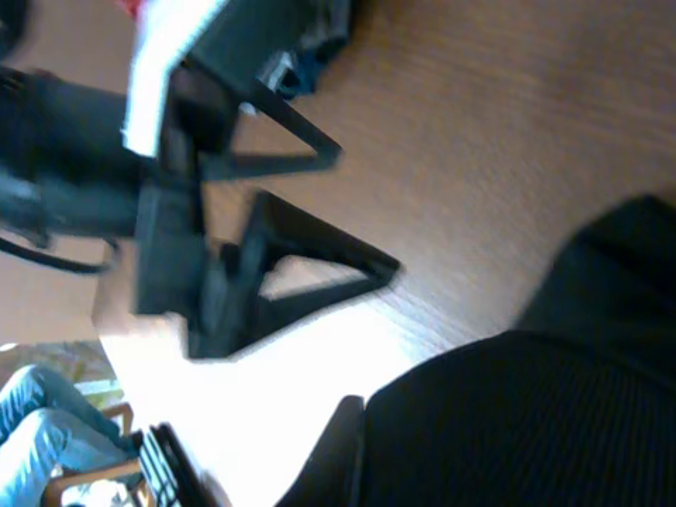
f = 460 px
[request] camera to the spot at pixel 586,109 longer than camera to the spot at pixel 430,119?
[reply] No.
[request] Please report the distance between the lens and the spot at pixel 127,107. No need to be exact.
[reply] It's roughly 17 centimetres from the lens.
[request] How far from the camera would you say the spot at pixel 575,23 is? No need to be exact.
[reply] 25 centimetres, roughly.
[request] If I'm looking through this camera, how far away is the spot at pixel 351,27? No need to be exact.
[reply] It's roughly 38 centimetres from the lens.
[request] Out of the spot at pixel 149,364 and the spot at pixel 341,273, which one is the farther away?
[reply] The spot at pixel 149,364 is more distant.
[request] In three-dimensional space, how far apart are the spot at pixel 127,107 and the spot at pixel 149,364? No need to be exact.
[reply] roughly 56 centimetres
